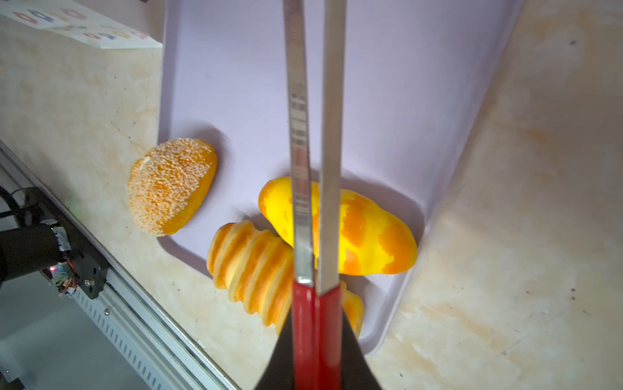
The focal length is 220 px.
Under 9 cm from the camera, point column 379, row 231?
no

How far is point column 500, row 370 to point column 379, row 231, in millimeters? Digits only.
140

